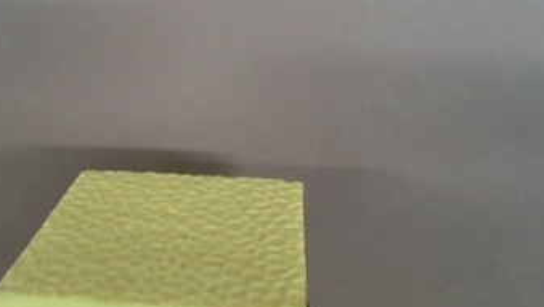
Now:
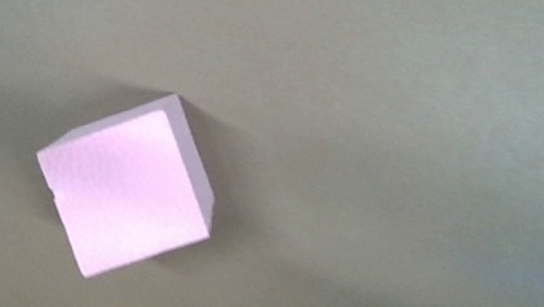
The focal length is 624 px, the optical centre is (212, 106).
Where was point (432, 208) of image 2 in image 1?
out of view
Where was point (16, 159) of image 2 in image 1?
out of view
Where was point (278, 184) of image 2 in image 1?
out of view
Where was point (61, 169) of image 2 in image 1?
out of view
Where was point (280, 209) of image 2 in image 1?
out of view
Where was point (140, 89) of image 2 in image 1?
out of view
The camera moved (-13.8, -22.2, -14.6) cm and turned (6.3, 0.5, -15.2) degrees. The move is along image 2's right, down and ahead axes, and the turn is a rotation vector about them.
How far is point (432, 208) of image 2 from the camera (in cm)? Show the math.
In image 1: out of view, so can't triangulate
Depth ≈ 33.0 cm
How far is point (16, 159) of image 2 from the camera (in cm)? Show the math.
In image 1: out of view, so can't triangulate
Depth ≈ 33.5 cm
